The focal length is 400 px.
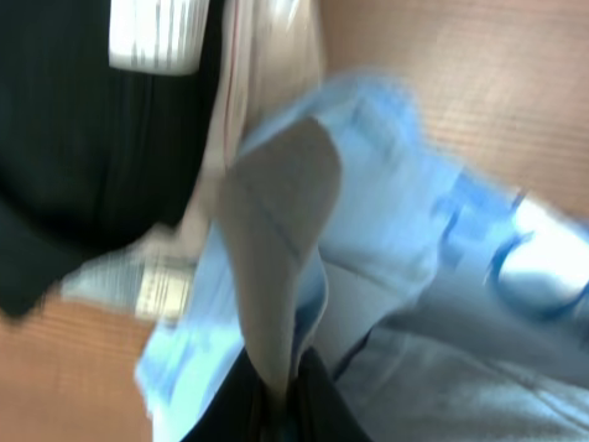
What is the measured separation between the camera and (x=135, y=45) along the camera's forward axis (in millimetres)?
119

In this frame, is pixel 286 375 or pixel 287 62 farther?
pixel 287 62

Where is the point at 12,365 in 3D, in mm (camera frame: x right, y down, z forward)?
(-213, 110, 294)

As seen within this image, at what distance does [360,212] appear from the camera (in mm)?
221

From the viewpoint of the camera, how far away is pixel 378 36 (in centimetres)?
20.1

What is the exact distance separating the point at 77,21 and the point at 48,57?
15mm

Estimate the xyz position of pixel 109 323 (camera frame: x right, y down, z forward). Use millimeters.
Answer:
(-128, 71, 271)

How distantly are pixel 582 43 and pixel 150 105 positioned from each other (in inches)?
7.79

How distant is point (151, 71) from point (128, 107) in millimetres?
15

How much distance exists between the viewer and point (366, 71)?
0.677ft

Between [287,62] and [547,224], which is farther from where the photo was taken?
[547,224]

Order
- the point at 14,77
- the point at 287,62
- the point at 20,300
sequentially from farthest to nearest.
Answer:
the point at 287,62 → the point at 20,300 → the point at 14,77

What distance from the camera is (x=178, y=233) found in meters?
0.19

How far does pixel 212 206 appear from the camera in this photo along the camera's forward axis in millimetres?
191

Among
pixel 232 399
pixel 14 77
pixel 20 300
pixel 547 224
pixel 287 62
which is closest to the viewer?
pixel 232 399

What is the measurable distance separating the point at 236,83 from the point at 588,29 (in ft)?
0.54

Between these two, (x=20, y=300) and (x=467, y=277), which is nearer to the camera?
(x=20, y=300)

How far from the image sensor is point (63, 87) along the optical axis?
0.12 meters

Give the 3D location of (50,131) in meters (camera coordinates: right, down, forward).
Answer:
(-0.082, -0.030, 0.131)

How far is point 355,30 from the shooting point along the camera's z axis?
20.2 cm

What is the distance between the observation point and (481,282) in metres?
0.23

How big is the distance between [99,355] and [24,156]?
19.4 centimetres

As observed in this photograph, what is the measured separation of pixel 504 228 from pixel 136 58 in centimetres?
19.6
